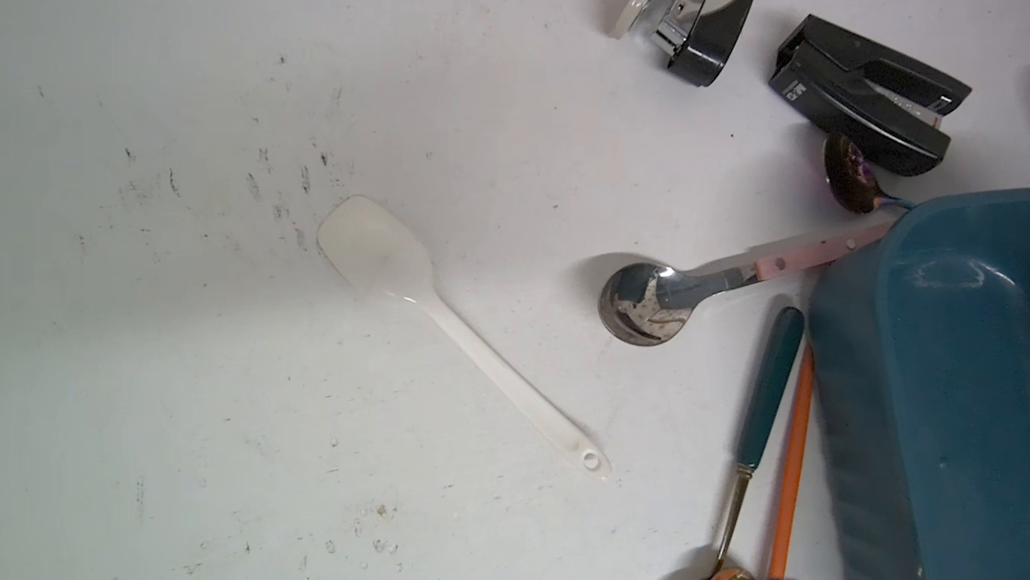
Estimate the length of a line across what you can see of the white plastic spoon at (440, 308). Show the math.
Actual span ≈ 16.9 cm
Edges: (330, 213), (589, 436)
Span in pixels = √((589 - 330)² + (436 - 213)²) = 342 px
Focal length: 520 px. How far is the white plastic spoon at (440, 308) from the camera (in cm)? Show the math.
Distance from the camera = focal length · actual span / span in pixels = 520 · 16.9 / 342 = 25.7 cm
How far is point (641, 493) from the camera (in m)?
0.262
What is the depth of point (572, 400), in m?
0.265
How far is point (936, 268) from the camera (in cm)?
29.6
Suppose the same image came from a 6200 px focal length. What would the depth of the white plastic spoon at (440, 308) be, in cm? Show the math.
Distance from the camera = focal length · actual span / span in pixels = 6200 · 16.9 / 342 = 306.4 cm
